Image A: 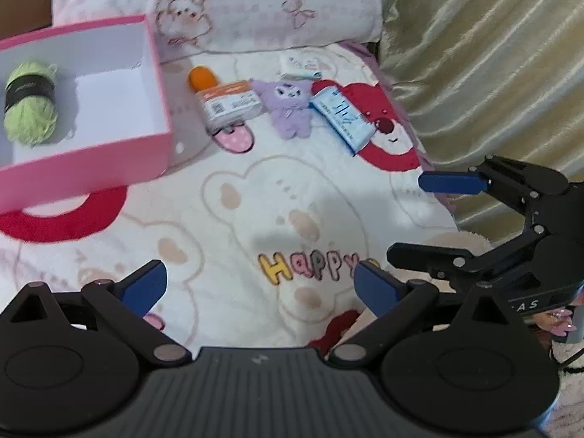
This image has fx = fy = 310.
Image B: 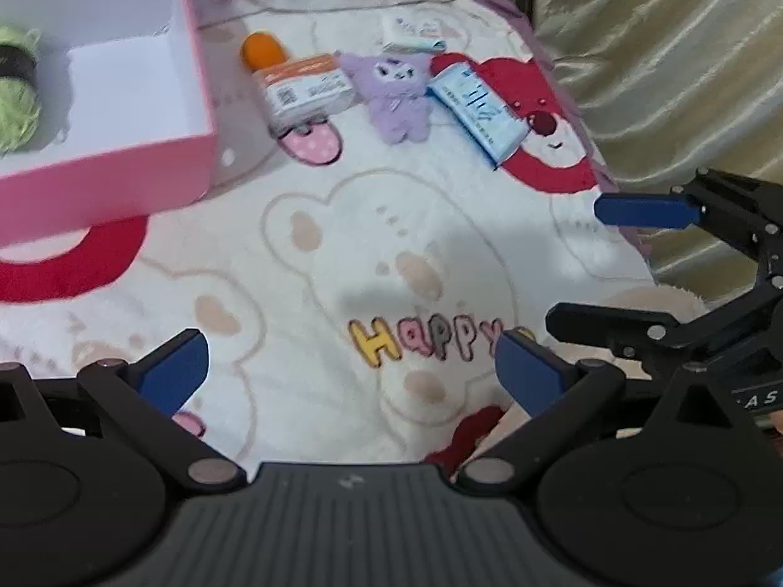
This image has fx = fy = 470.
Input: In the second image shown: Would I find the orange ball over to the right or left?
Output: Left
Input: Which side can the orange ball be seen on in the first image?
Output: Left
